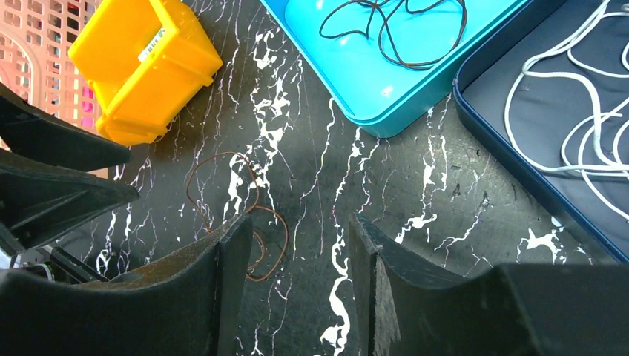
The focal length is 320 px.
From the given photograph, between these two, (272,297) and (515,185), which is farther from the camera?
(272,297)

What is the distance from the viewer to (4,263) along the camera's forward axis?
1.618 feet

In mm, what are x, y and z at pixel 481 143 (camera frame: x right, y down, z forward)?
(125, -28, 240)

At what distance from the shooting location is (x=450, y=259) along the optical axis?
248mm

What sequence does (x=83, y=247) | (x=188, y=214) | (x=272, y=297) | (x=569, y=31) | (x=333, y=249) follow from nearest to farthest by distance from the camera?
1. (x=569, y=31)
2. (x=333, y=249)
3. (x=272, y=297)
4. (x=188, y=214)
5. (x=83, y=247)

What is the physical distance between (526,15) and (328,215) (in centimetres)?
20.5

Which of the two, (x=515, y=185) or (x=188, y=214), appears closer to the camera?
(x=515, y=185)

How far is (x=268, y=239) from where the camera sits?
1.064ft

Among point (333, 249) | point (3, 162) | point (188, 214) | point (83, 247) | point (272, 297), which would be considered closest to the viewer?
point (3, 162)

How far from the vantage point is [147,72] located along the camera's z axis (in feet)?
1.019

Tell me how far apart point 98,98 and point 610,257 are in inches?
20.51

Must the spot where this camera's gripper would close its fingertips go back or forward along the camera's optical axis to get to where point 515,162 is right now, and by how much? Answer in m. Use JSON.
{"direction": "forward", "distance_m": 0.038}

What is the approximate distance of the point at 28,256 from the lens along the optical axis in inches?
20.66

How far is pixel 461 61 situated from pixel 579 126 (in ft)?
0.295

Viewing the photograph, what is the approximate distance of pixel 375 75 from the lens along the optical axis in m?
0.282

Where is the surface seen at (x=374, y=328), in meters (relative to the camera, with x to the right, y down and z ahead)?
(0.016, 0.039, 0.086)

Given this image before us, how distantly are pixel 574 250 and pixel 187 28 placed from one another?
385mm

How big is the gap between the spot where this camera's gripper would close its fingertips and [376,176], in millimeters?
145

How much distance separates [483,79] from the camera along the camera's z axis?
9.52 inches

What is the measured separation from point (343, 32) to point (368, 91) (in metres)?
0.064

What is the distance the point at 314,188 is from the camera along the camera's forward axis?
0.305 metres

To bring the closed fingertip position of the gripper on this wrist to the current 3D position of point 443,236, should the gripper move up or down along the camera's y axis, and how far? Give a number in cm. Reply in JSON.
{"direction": "down", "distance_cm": 2.5}

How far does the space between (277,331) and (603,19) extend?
356 mm

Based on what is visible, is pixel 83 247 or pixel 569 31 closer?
pixel 569 31

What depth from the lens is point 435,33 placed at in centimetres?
26.1

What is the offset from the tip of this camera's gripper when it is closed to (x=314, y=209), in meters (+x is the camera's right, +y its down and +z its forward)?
(0.008, 0.009, 0.154)

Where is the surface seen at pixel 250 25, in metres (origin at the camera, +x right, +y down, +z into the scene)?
(-0.071, -0.172, 0.353)
